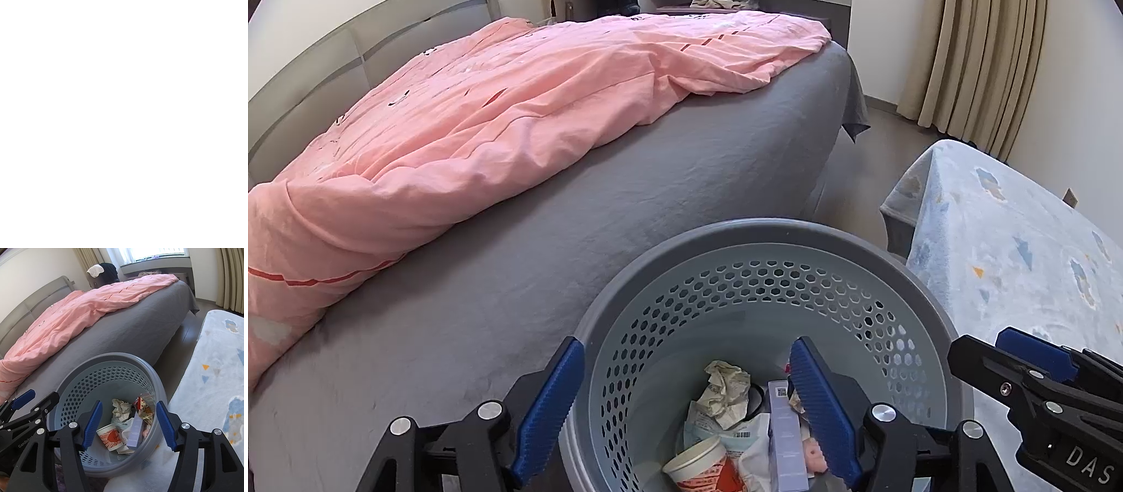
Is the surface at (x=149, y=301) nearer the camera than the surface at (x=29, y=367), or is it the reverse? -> The surface at (x=29, y=367)
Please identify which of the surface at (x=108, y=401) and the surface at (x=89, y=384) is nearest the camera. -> The surface at (x=89, y=384)
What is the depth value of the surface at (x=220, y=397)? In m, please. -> 0.140 meters
